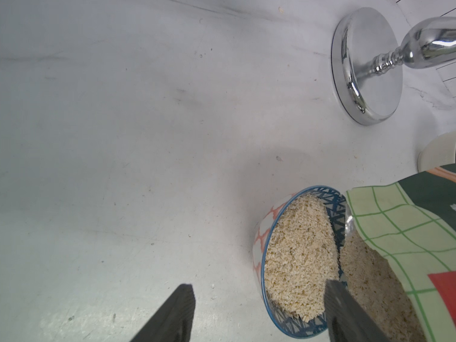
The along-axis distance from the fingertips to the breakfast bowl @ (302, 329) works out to 0.034 metres.
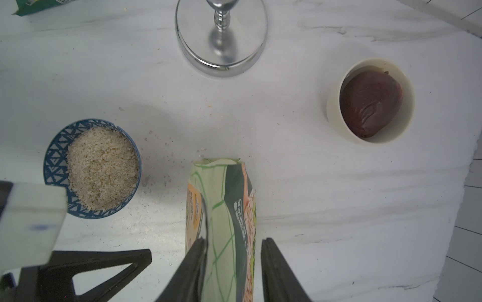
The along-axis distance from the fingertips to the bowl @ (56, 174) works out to 0.113 metres.
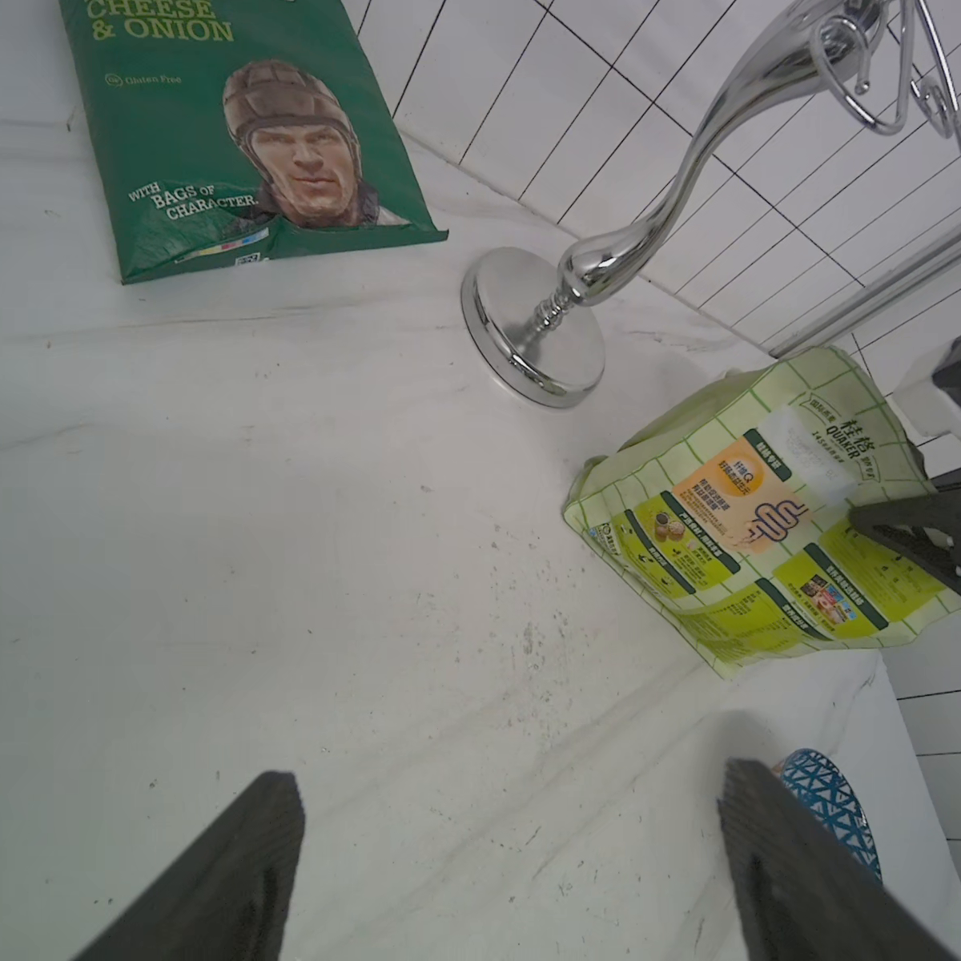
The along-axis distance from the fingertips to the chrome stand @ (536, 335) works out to 0.397 metres.
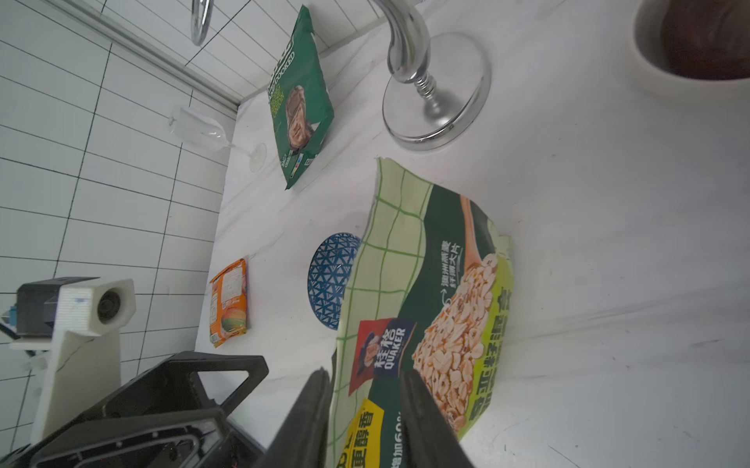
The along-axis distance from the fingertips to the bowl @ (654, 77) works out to 0.162 metres.
